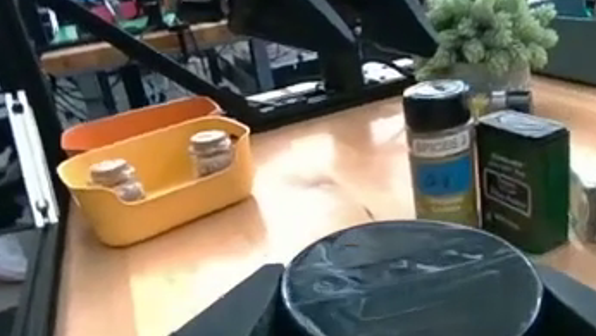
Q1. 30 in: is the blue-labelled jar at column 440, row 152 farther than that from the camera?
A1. no

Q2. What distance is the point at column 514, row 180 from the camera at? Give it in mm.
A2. It's about 340 mm away.

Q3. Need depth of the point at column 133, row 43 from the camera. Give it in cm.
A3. Roughly 62.1 cm from the viewpoint.

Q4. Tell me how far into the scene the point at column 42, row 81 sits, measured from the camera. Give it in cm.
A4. It's about 61.5 cm away.

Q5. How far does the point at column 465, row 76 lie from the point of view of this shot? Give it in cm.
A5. I'd estimate 55.8 cm.

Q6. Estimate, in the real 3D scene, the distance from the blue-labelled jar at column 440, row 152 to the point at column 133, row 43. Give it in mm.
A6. About 395 mm, straight-line.

